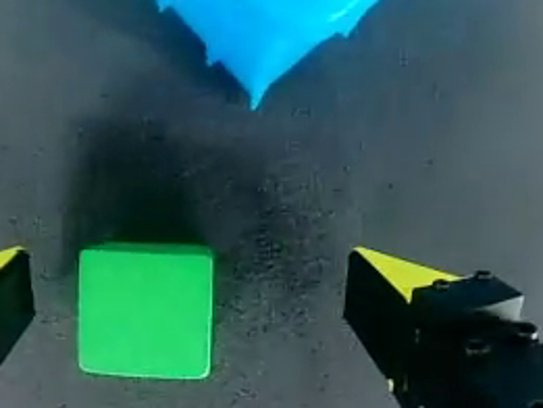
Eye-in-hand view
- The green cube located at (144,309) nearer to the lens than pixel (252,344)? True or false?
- true
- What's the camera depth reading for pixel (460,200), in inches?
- 5.1 inches
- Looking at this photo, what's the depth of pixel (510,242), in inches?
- 5.2 inches
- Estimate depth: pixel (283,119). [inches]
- 4.9 inches
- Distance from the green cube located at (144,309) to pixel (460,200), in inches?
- 3.8 inches
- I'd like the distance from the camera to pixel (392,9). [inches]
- 5.1 inches
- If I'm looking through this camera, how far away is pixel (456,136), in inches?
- 5.1 inches
